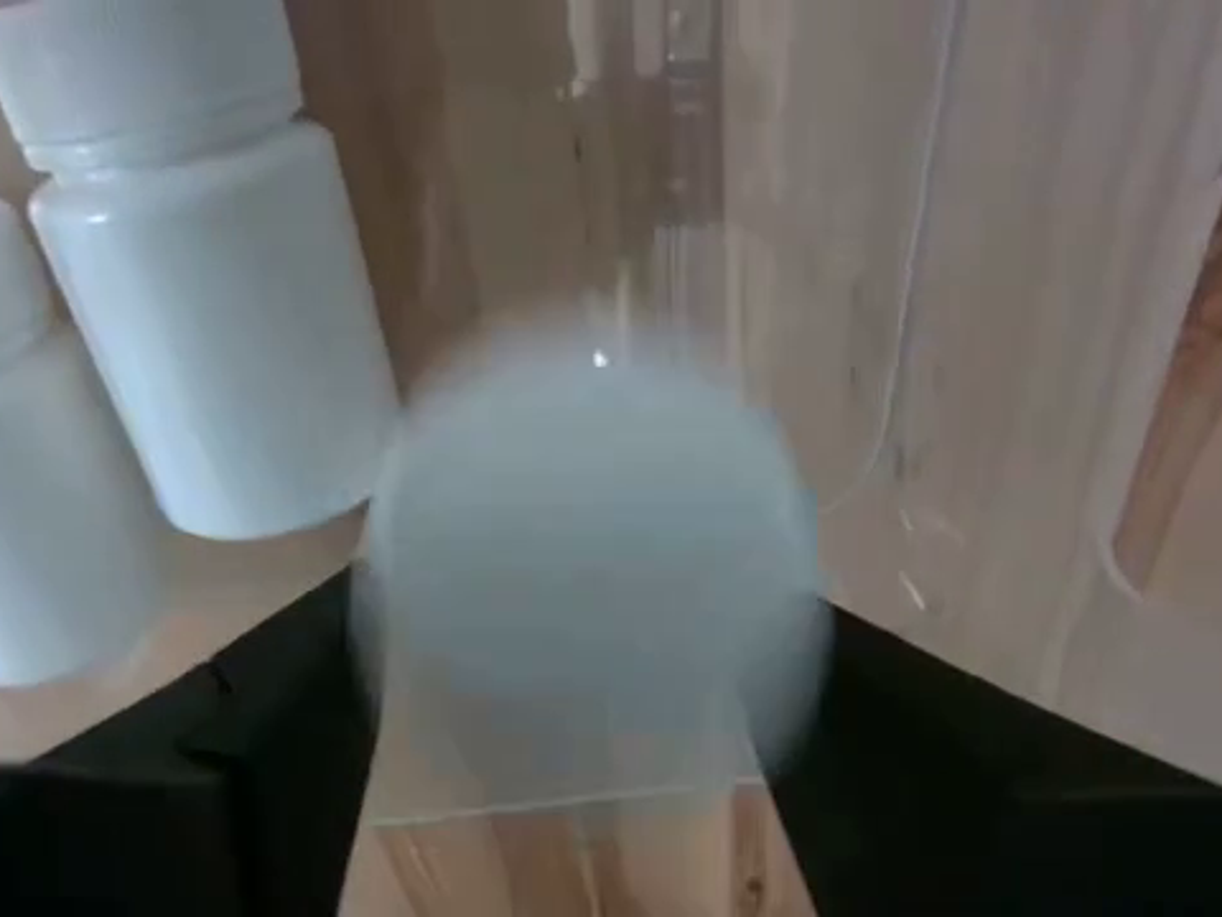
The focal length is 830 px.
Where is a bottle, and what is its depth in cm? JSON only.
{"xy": [194, 225], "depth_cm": 9.4}
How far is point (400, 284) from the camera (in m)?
0.143
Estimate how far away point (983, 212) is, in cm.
14.2
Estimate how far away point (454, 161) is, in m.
0.133
